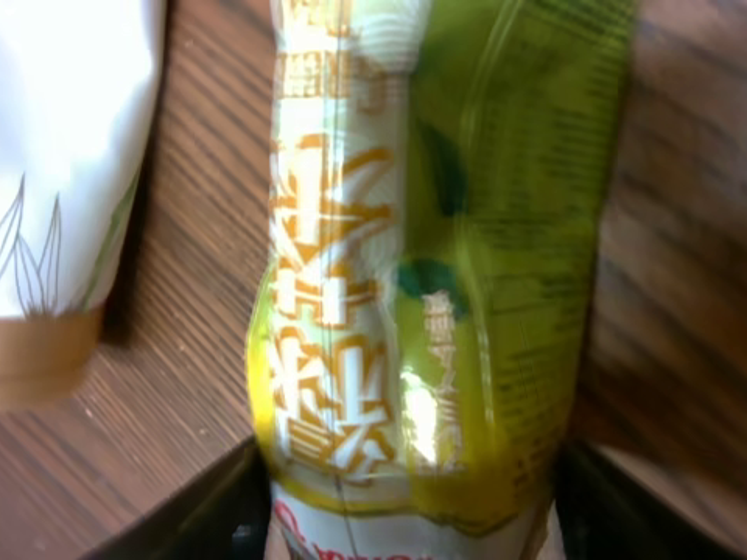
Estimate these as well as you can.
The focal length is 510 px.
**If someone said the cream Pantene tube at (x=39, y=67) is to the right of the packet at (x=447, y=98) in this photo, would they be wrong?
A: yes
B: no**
A

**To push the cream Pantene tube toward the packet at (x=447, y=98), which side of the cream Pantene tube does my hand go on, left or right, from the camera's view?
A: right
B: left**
B

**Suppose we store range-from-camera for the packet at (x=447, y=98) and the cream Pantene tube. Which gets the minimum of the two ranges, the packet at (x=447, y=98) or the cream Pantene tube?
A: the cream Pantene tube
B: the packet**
B

